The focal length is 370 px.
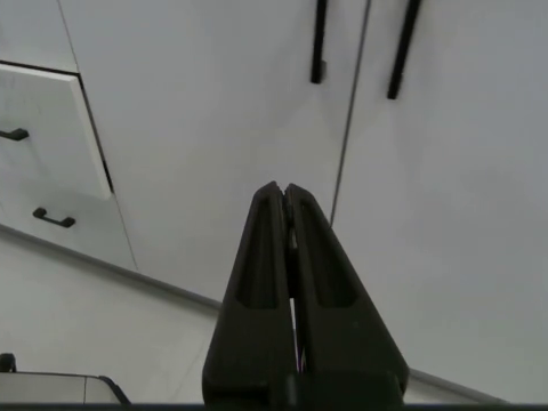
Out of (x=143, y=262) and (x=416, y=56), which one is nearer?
(x=416, y=56)

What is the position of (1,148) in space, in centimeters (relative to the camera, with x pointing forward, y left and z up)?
(69.1, 52.6, 10.9)

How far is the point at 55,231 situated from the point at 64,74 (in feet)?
1.411

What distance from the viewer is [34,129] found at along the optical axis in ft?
2.043

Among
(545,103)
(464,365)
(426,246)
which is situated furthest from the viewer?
(464,365)

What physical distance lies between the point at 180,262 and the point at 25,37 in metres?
0.458

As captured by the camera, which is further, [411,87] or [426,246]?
[426,246]

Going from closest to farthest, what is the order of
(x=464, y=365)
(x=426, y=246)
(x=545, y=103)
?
(x=545, y=103) < (x=426, y=246) < (x=464, y=365)

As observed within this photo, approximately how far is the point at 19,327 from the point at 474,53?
98.1 cm

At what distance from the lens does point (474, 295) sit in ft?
1.801

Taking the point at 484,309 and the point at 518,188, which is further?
the point at 484,309

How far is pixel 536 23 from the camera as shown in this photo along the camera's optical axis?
1.124 feet

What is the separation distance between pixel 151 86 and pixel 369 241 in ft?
1.255

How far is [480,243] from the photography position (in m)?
0.495

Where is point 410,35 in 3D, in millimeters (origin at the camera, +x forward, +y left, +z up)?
(359, -130, 162)

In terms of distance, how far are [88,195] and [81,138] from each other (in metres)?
0.153

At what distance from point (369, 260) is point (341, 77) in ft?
0.926

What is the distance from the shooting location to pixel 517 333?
0.565 m

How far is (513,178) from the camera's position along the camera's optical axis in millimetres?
431

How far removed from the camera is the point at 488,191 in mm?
448

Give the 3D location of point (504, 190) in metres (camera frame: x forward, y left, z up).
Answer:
(0.442, -0.268, 0.018)

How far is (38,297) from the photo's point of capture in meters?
0.864

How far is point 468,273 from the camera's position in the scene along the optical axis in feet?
1.733
